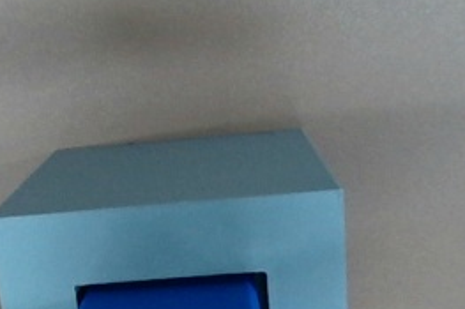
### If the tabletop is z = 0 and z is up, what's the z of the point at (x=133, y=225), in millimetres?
~78 millimetres

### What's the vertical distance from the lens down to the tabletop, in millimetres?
~243 millimetres

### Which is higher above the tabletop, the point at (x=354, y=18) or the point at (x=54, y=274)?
the point at (x=54, y=274)

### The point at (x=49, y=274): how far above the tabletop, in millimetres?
~78 millimetres

